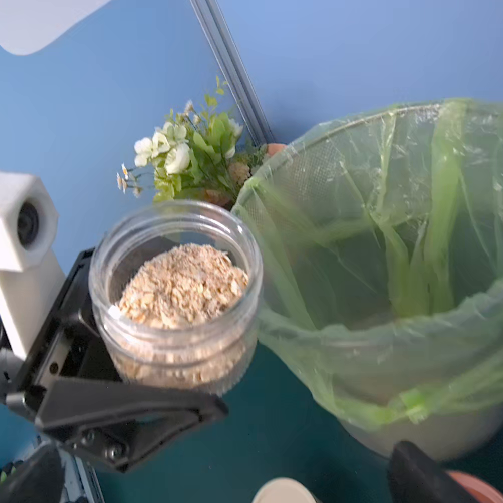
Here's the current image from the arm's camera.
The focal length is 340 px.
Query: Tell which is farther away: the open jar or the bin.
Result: the bin
